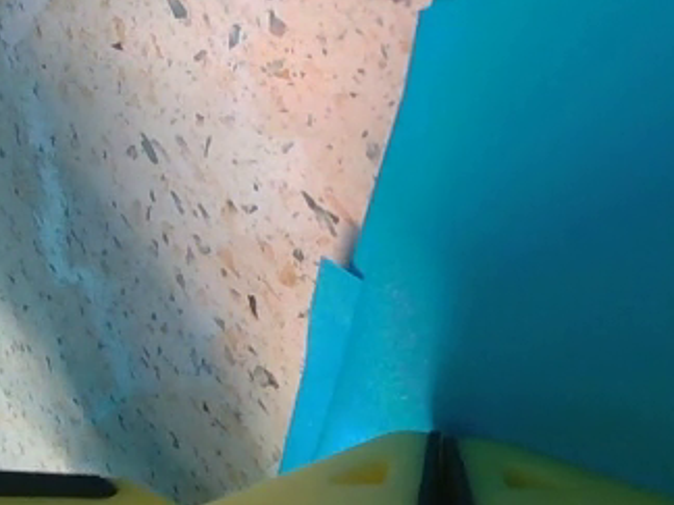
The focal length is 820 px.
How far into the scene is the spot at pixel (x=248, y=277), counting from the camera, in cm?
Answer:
11.8 centimetres
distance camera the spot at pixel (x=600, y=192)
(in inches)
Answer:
2.5 inches
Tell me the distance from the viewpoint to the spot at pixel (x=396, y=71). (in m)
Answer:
0.080 metres
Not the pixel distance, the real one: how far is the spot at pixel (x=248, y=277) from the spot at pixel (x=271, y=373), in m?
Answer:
0.015 metres
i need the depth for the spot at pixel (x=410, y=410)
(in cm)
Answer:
9.6 centimetres
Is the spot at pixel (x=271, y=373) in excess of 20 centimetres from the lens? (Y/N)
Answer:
N
